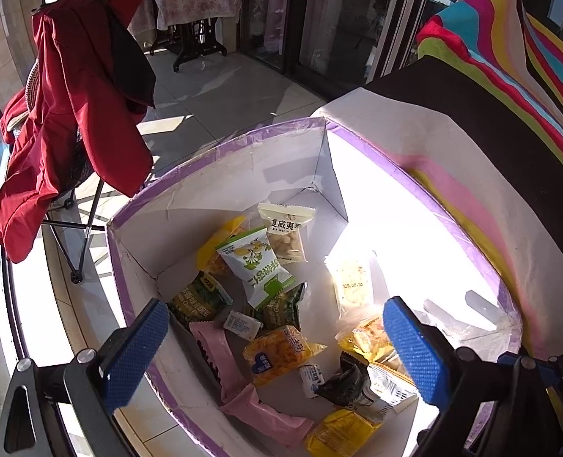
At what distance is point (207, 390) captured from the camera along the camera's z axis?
0.199m

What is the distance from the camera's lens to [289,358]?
0.690ft

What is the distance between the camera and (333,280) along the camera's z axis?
0.283m

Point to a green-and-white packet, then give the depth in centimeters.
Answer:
(254,269), 24.8 centimeters

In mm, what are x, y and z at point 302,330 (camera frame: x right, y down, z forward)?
(22, 104, 253)

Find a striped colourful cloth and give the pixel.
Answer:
(531,76)

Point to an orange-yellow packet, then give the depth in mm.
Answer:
[278, 351], 211 mm

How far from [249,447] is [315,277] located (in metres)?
0.193

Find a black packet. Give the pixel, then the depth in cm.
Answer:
[341,381], 21.5 cm

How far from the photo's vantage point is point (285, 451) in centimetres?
18.3

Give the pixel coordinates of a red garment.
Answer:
(70, 119)

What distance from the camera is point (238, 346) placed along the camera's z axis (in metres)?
0.235

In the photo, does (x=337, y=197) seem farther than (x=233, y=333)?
Yes

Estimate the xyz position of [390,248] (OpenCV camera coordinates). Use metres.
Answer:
(0.129, 0.024, 0.291)

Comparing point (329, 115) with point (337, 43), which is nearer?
point (329, 115)

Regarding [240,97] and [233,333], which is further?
[240,97]

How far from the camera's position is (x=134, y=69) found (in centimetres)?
40.0

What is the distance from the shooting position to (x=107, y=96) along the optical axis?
1.035 ft

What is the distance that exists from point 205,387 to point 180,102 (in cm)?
135.2

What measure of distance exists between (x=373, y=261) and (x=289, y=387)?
17.5 cm

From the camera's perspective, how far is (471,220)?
0.189 meters

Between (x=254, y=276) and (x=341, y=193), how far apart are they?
5.87 inches
